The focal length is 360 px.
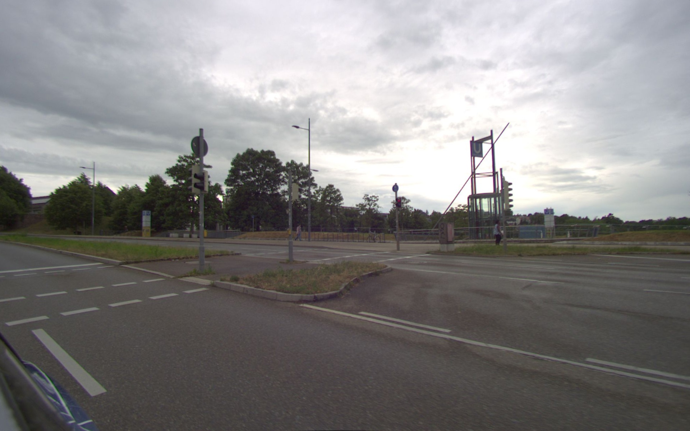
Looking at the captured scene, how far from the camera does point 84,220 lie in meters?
66.1

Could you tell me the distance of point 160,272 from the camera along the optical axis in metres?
11.6

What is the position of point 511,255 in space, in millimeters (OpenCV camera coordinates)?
(8438, 1943, 17589)

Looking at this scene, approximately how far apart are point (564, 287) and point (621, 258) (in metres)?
11.6

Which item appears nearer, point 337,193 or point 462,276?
point 462,276

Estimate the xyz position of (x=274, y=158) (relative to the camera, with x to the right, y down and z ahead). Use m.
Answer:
(-10.95, -9.09, 60.35)

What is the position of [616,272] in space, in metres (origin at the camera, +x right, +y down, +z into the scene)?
(8.96, 1.83, 11.60)

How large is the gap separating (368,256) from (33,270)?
13.7m

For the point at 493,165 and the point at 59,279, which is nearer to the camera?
the point at 59,279

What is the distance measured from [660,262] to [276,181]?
49706 mm

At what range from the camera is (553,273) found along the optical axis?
11.4 metres

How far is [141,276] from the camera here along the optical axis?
36.1 ft

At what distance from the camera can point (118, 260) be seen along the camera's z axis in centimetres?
1455

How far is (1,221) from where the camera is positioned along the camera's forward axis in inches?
2634

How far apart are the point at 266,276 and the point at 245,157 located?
53172 mm

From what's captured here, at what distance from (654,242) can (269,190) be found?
151 feet

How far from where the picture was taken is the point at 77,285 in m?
9.40

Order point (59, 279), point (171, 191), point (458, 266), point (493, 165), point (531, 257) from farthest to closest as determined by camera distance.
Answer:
point (171, 191) > point (493, 165) > point (531, 257) > point (458, 266) > point (59, 279)

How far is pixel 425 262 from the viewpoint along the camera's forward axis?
48.7 feet

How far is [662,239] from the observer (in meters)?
24.0

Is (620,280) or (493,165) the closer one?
(620,280)

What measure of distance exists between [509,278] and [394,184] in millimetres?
10373

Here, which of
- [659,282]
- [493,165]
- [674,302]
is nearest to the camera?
[674,302]
